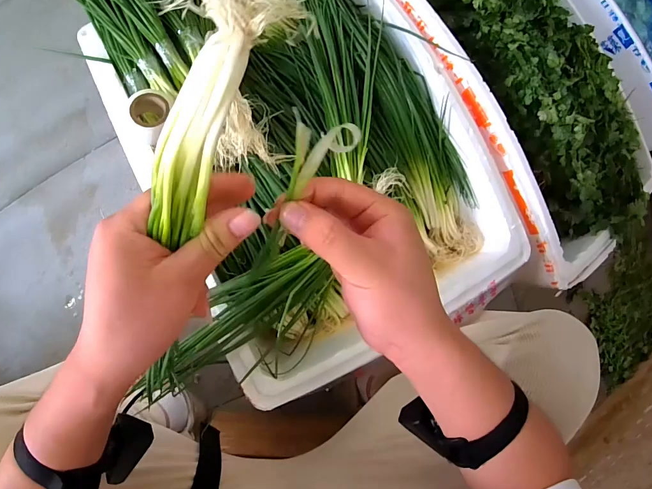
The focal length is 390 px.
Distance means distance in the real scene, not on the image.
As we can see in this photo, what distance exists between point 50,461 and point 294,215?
230mm

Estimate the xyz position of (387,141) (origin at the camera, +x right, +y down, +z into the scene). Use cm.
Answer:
(9.2, -14.7, 55.3)

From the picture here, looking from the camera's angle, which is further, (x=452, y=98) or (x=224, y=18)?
(x=452, y=98)

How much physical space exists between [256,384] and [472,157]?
424 millimetres

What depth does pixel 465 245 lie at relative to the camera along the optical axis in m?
0.594

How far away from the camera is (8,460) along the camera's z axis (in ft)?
0.612

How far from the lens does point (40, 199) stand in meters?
0.671

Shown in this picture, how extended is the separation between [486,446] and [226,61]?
295 mm

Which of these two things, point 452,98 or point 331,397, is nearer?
point 452,98

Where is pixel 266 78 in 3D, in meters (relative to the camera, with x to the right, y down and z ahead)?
(-0.076, -0.240, 0.529)

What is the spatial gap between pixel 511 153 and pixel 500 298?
46.3 cm

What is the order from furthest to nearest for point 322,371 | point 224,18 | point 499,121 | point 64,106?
point 64,106 → point 499,121 → point 322,371 → point 224,18

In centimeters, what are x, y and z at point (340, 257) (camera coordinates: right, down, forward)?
(0.8, 0.7, 22.3)

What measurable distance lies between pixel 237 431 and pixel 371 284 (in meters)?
0.556

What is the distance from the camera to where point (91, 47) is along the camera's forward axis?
424 mm

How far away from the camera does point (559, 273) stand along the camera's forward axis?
1.793ft

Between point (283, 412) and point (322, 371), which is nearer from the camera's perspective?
point (322, 371)

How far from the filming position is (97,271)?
184 millimetres

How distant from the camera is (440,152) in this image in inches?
22.20

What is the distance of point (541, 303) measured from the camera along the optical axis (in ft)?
2.906

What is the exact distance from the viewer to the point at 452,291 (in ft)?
1.640

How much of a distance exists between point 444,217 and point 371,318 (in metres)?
0.409

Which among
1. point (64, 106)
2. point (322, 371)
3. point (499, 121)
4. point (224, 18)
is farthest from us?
point (64, 106)
